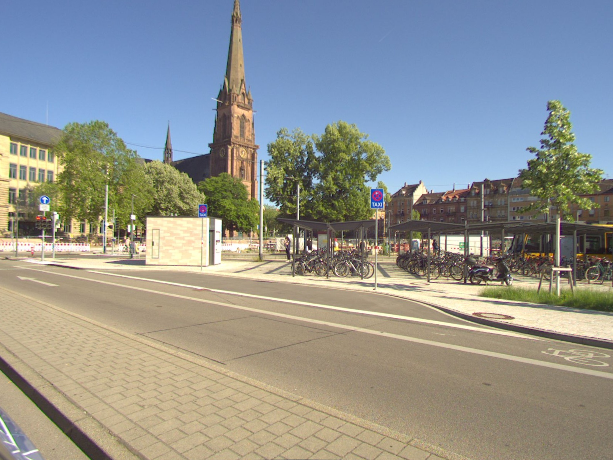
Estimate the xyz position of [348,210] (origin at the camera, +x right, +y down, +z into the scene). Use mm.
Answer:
(6750, -3044, 62468)

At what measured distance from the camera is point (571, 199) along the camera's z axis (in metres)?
10.6

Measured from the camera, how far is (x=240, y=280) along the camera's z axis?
1524cm

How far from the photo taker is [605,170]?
414 inches

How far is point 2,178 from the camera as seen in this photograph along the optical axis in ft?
217

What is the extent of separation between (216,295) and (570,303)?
973 centimetres

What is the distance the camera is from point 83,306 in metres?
8.49

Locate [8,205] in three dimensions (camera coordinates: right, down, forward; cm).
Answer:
(-5284, -425, 6708)

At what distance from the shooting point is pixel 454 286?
49.9 feet

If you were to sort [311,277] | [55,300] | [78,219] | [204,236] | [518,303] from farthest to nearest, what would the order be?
[78,219] → [204,236] → [311,277] → [518,303] → [55,300]

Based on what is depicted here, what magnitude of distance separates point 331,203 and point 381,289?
51.7 metres

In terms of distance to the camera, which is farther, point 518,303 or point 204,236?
point 204,236

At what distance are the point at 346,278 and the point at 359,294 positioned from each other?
5729 millimetres

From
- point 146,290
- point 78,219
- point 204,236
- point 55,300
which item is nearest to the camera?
point 55,300

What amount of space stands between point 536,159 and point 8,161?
269 ft

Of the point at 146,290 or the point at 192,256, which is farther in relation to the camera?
the point at 192,256

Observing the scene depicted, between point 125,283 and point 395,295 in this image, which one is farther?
point 125,283

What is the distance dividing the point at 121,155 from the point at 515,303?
65502 mm

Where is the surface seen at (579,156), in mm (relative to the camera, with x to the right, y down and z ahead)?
(7582, -1968, 10712)

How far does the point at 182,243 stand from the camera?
72.7 ft

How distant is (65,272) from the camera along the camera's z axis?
62.1 feet

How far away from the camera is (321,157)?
65.1m

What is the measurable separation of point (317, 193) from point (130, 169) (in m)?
31.1
